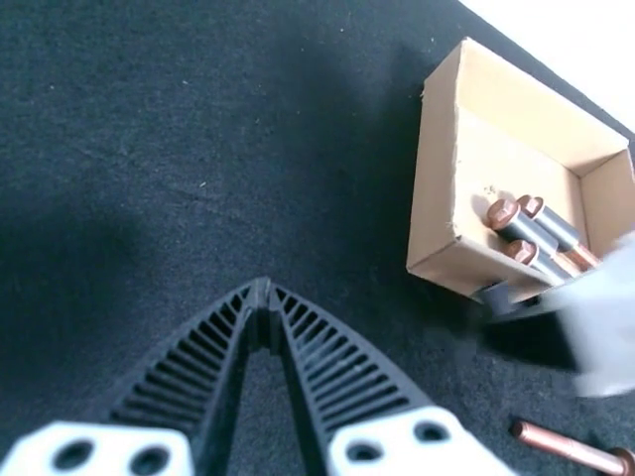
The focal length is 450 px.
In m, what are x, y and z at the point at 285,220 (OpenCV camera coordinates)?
(-0.011, -0.005, 0.218)

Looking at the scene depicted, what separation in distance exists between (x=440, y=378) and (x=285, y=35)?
0.717ft

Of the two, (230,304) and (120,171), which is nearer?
(230,304)

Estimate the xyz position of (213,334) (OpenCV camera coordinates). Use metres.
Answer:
(-0.023, 0.025, 0.108)

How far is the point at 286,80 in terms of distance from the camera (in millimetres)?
264

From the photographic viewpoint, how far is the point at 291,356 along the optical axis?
10.1 centimetres

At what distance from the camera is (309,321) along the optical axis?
114 millimetres

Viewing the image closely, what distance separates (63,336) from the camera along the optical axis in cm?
16.0

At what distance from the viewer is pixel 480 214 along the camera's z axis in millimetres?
285

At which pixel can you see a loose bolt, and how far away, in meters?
(566, 451), 0.219 meters

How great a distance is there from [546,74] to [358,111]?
0.240 m

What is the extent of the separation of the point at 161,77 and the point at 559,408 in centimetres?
26.7

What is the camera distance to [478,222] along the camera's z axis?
0.281m

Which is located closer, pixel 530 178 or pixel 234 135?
pixel 234 135

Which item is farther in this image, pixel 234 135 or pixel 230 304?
pixel 234 135

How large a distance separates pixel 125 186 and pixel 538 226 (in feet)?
0.764

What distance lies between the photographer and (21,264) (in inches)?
6.51

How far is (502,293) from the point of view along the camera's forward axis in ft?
0.735
